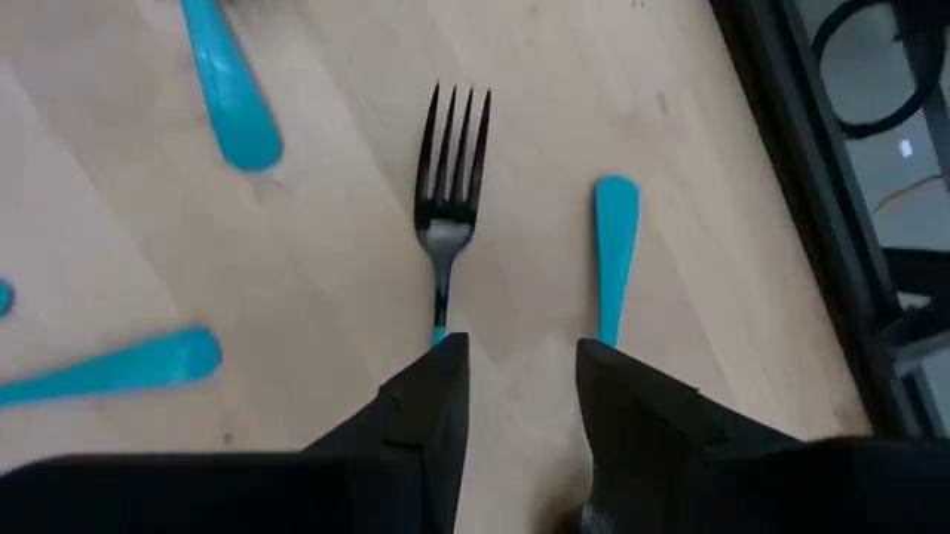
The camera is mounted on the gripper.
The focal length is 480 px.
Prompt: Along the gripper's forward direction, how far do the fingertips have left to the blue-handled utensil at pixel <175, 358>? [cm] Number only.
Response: 6

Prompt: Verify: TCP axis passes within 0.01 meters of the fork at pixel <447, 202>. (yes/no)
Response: No.

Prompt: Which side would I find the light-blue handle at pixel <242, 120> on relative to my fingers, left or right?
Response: left

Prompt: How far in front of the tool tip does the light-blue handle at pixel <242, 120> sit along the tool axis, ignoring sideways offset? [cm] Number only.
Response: 9

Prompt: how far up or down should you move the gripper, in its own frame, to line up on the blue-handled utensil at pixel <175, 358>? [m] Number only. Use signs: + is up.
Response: -0.04

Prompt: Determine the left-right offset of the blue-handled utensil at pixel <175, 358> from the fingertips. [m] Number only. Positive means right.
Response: -0.13

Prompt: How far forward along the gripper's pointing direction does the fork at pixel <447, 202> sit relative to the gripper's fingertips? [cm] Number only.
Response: 10

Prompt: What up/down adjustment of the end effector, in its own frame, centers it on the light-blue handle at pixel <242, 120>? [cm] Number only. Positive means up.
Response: 5

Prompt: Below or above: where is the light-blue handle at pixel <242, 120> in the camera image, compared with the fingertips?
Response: Above.

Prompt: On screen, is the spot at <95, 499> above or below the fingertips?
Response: Below.

